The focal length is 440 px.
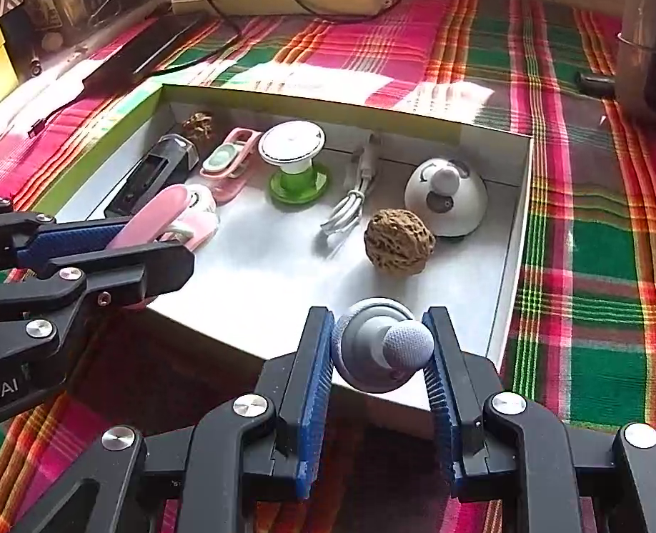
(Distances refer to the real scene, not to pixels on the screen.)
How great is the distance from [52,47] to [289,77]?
42.5cm

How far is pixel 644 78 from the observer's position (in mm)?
217

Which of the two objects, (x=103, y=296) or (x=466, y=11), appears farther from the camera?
(x=466, y=11)

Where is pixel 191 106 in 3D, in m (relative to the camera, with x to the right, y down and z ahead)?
(-0.096, -0.106, 0.276)

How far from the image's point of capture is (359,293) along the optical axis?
19.6 centimetres

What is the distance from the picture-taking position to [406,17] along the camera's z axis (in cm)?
38.0

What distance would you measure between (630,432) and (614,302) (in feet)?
0.45

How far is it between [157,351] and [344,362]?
114 millimetres

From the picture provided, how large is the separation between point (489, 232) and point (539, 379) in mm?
78

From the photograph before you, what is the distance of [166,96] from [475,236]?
0.23 metres

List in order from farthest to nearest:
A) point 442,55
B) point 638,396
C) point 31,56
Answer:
point 31,56 → point 442,55 → point 638,396

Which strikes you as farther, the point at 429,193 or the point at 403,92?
the point at 403,92

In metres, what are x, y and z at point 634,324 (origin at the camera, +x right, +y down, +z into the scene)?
(0.138, 0.031, 0.165)

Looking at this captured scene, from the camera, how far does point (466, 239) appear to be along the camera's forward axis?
0.673ft

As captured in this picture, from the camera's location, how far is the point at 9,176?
0.30 m

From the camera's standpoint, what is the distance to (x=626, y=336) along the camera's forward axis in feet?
0.53

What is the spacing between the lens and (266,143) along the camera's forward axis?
21.9 centimetres

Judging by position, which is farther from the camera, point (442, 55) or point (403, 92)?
point (442, 55)

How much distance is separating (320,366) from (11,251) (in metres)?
0.12

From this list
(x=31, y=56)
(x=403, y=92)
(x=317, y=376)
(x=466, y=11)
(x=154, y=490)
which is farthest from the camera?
(x=31, y=56)

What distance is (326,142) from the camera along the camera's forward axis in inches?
9.94

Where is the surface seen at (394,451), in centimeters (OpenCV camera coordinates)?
(2.3, 7.0, 15.4)

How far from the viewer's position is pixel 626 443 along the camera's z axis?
0.06 metres
